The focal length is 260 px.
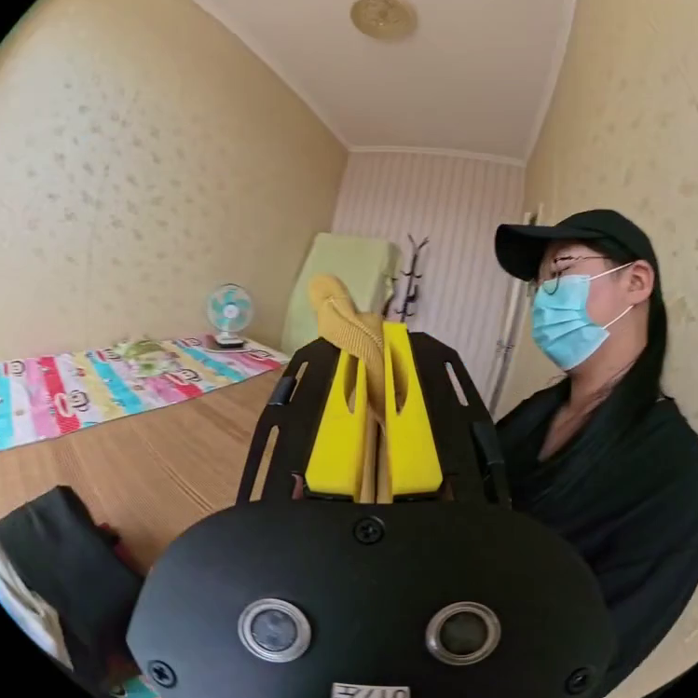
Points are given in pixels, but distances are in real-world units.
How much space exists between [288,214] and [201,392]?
1.875 meters

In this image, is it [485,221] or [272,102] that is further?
[485,221]

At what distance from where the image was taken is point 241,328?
1883 millimetres

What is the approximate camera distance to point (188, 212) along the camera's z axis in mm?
1502

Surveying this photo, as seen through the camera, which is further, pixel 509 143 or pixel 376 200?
pixel 376 200

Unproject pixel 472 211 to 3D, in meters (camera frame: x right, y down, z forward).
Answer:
(1.244, -1.413, 2.277)

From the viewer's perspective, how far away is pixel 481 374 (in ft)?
8.131

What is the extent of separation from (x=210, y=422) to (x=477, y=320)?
2415mm

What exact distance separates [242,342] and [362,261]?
1.374 metres

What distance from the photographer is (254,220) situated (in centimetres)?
202.1

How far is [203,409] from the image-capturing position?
1073 mm

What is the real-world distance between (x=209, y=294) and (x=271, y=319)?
0.802m

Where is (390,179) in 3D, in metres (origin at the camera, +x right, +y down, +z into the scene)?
(0.424, -1.915, 2.577)

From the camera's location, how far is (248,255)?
2.110 meters

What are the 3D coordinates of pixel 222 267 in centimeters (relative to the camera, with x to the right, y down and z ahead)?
(-102.1, -61.7, 192.1)

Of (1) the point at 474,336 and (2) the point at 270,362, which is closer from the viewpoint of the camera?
(2) the point at 270,362

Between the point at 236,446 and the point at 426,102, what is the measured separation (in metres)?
2.805

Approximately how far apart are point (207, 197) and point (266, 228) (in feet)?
2.192

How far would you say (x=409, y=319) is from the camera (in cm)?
265.7

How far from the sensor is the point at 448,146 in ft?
7.193

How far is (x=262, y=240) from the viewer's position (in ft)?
7.142
